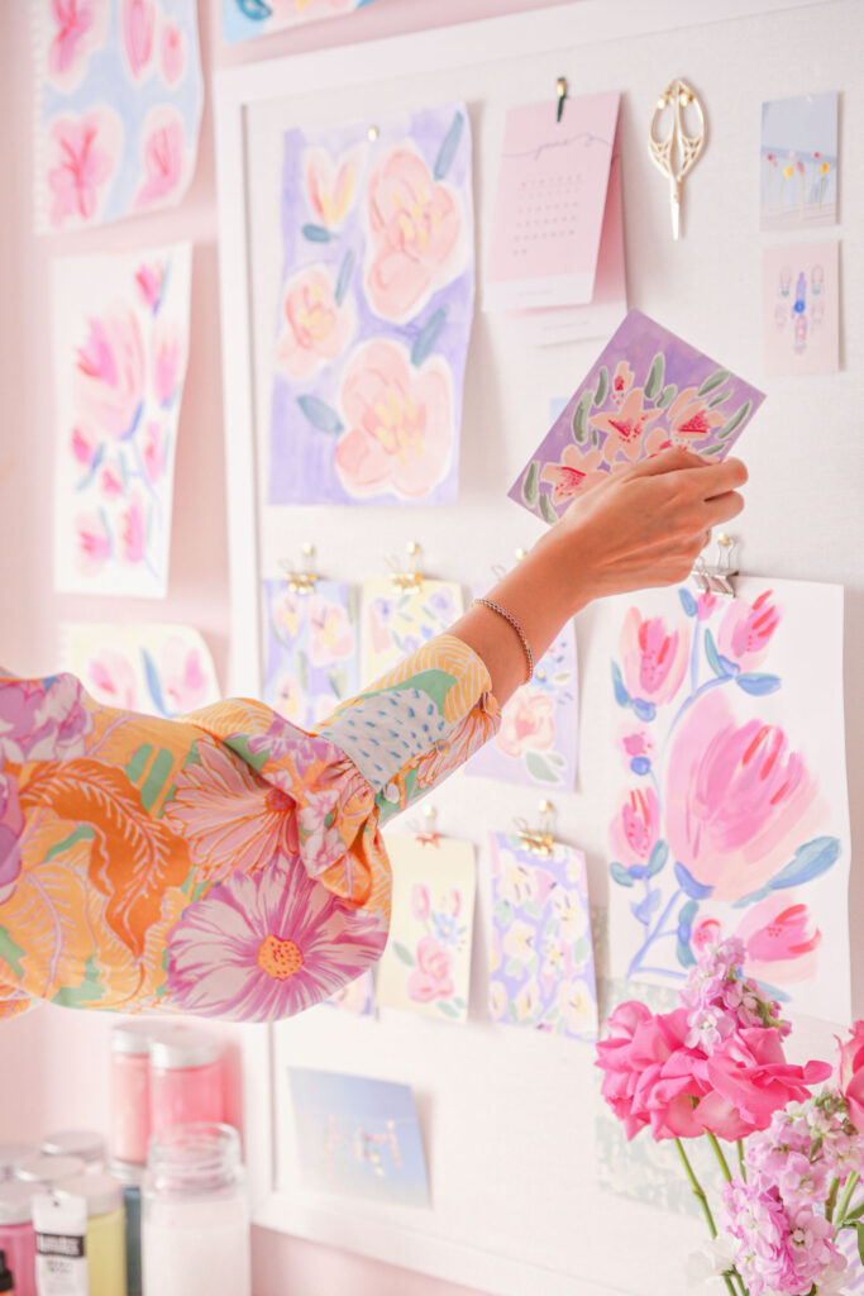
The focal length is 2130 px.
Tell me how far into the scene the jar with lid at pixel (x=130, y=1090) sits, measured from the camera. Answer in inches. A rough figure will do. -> Around 67 inches.
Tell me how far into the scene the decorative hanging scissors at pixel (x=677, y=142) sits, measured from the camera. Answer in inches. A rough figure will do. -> Around 54 inches.
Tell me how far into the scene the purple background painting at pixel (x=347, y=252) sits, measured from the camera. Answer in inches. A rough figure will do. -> Around 60 inches.
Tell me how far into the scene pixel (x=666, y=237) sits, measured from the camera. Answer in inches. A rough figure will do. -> Around 54 inches.
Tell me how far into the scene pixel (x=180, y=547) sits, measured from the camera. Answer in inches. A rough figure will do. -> Around 67 inches.
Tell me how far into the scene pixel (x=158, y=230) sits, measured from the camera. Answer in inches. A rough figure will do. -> Around 66 inches.
